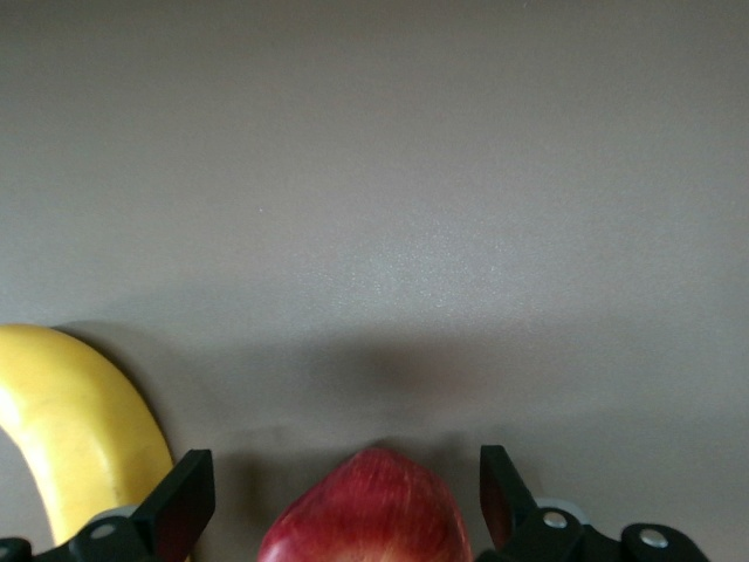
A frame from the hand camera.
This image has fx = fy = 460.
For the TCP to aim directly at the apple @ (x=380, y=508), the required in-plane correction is 0.4 in right and 0.0 in down.
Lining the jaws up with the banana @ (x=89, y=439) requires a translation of 3.7 in left and 0.3 in up.
